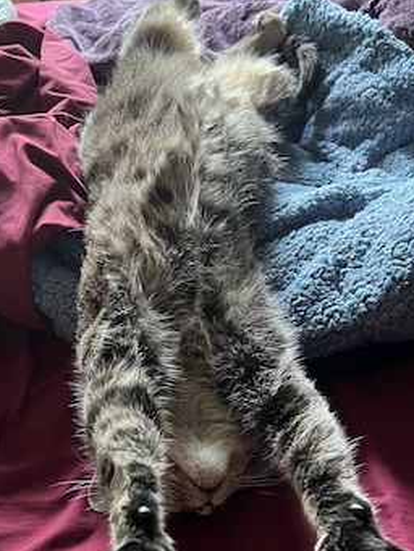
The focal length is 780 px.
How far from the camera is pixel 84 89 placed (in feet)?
5.04

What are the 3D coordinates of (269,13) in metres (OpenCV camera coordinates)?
(0.13, -0.53, 1.62)

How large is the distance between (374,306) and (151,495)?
1.28ft

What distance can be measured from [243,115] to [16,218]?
490mm

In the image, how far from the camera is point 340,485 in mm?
899

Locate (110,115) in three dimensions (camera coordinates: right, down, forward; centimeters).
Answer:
(-17, -28, 139)

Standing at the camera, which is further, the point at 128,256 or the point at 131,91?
the point at 131,91

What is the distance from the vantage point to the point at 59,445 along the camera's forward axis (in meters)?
1.02

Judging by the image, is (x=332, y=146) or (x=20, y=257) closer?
(x=20, y=257)

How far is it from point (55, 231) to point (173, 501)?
0.44m

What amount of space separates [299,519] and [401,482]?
14 cm

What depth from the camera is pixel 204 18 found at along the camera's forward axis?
181cm

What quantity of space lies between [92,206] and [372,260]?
0.45 m

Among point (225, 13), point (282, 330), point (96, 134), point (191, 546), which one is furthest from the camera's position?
point (225, 13)

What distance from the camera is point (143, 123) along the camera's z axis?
1.35 m

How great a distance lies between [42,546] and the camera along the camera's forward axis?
2.95 ft

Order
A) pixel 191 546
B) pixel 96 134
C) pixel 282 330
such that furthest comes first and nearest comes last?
pixel 96 134 → pixel 282 330 → pixel 191 546

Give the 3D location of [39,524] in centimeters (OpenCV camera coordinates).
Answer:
(-21, 31, 94)

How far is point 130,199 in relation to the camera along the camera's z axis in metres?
1.21

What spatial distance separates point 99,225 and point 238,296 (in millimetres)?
237

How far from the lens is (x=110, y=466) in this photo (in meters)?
0.92

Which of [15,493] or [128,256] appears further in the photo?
[128,256]

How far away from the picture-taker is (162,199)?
4.02 ft
